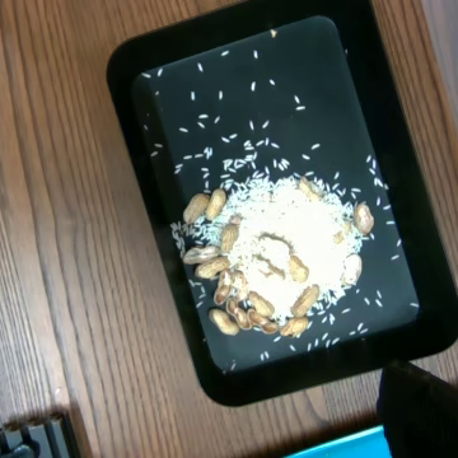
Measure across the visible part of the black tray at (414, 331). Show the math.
Real span ≈ 19.4 cm
Edges: (155, 233), (414, 155)
Span in pixels = sqrt((414 - 155)^2 + (233 - 155)^2) = 270 px
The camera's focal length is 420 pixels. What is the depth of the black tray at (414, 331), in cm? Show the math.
Depth = focal length * real span / span in pixels = 420 * 19.4 / 270 = 30.2 cm
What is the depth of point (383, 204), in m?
0.32
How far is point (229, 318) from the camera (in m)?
0.32
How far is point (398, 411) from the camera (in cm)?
8.8
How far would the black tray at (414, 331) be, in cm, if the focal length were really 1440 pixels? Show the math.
Depth = focal length * real span / span in pixels = 1440 * 19.4 / 270 = 103.5 cm
